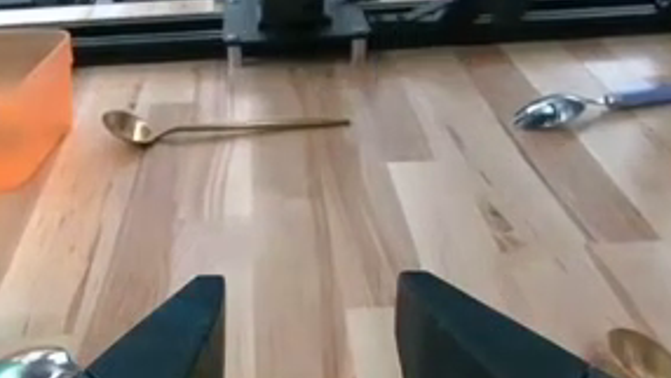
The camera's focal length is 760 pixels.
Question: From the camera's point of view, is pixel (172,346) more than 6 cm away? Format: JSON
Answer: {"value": true}

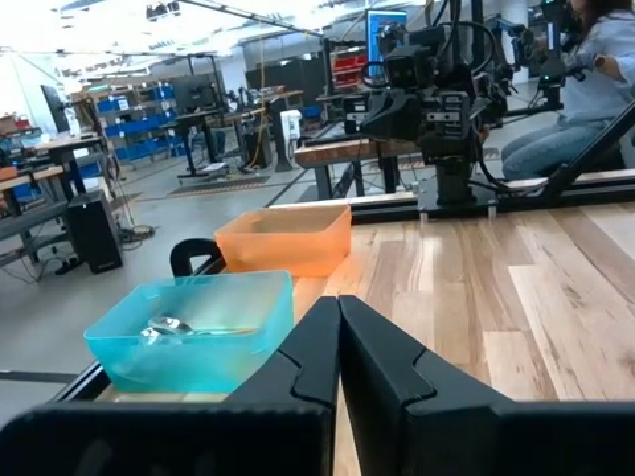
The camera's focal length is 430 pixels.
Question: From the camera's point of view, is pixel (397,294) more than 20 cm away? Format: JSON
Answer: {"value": true}

